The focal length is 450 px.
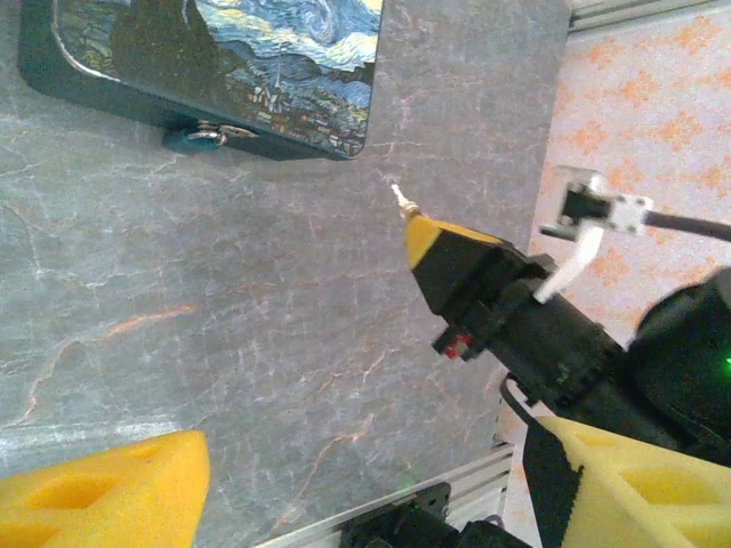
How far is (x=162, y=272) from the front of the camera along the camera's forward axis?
28.0cm

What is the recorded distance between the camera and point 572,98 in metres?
0.767

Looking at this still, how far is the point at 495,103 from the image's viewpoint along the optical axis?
1.832ft

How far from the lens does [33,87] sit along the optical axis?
21.9 centimetres

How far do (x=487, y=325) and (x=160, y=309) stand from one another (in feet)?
0.658

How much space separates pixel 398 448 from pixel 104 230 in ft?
1.248

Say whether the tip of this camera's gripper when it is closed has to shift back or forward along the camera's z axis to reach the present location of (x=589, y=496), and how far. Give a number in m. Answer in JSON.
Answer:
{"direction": "back", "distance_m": 0.025}

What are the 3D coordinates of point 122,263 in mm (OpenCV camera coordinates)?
(-139, -7, 262)

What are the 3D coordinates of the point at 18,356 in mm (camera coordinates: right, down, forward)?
(-177, 42, 231)

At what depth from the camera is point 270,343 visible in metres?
0.350

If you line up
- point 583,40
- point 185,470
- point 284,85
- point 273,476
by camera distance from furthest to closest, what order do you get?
1. point 583,40
2. point 273,476
3. point 284,85
4. point 185,470

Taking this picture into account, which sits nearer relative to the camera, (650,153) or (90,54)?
(90,54)

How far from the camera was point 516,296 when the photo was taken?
0.250 m

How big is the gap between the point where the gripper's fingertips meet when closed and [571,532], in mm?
40

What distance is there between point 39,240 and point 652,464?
270 mm

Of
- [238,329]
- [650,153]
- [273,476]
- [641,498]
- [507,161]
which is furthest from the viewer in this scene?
[650,153]

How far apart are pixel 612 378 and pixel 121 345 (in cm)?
27.8

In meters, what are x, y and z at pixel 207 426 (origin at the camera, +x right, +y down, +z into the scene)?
(-0.109, 0.108, 0.319)

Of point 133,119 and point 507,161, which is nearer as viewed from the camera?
point 133,119

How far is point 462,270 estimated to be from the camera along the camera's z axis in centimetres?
27.8

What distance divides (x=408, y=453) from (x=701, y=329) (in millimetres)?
384

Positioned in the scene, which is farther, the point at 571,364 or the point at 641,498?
the point at 571,364

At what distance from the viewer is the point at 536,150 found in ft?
2.189

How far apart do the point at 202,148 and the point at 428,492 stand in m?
0.481

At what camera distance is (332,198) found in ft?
1.240

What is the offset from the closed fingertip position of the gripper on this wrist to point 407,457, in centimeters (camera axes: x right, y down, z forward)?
(5.3, 17.6, 42.4)

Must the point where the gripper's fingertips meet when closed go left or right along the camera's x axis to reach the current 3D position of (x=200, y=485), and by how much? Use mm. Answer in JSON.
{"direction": "left", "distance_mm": 33}
